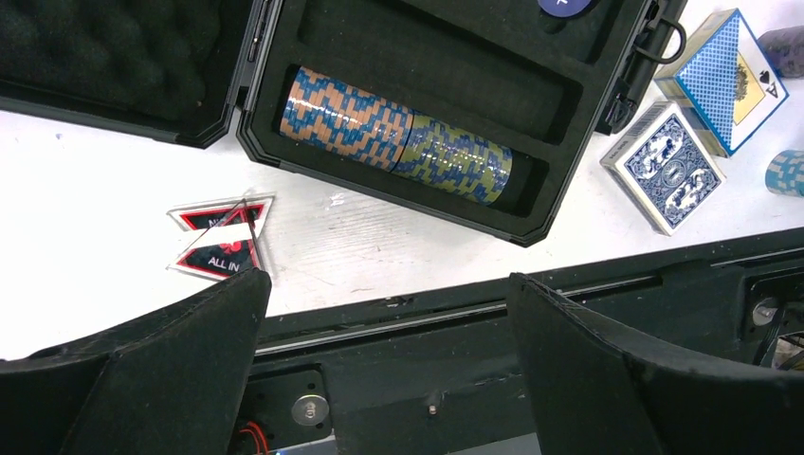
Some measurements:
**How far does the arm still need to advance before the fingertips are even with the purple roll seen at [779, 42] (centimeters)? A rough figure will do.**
23 centimeters forward.

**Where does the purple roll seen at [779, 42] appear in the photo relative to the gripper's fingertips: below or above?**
In the photo, the purple roll seen at [779, 42] is above the gripper's fingertips.

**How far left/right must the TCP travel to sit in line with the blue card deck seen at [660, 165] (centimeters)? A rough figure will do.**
It comes to 21 centimeters right.

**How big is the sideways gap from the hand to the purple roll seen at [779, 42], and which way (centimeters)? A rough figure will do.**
Looks like 29 centimeters right.

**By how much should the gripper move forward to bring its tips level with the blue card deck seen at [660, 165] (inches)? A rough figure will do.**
7 inches along the approach axis.

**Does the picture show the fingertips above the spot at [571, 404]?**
Yes.

